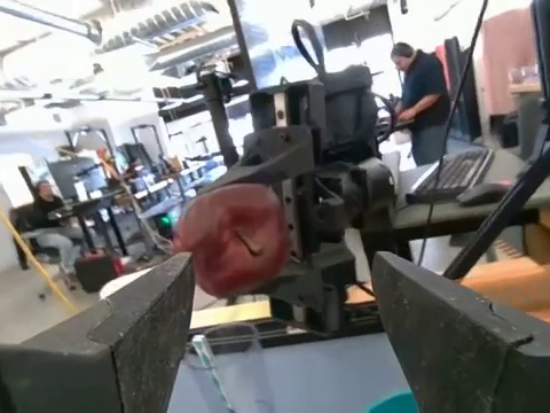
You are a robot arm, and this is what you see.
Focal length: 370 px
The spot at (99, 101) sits 5058 mm from the camera.
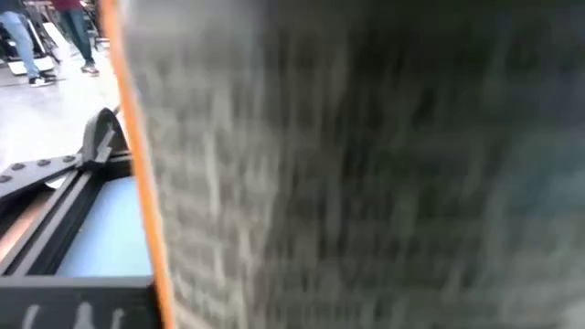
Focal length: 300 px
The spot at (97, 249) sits 214 mm from the camera.
